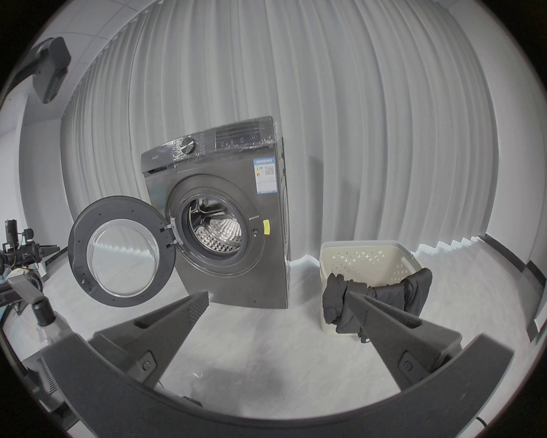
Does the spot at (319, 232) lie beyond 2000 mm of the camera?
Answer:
no
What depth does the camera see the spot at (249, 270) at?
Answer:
about 614 mm
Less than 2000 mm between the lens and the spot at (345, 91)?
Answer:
yes
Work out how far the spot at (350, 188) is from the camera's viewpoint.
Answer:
about 840 mm
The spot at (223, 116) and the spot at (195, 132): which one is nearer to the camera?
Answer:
the spot at (195, 132)
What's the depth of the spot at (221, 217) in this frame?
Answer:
about 853 mm
